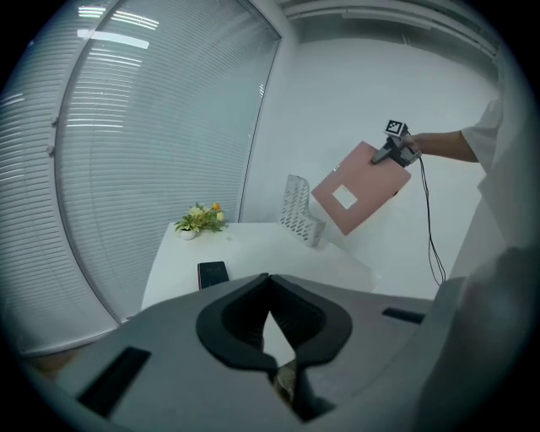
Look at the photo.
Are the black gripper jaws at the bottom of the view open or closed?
The tips of the jaws are together, so it looks closed.

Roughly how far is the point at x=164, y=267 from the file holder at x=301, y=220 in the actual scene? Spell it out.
Fifty-eight centimetres.

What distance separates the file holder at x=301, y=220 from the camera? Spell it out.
Sixty-three centimetres.

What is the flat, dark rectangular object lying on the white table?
It looks like a smartphone

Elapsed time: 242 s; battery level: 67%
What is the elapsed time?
242 s

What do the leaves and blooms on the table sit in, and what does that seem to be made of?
A small white pot, maybe ceramic or plastic

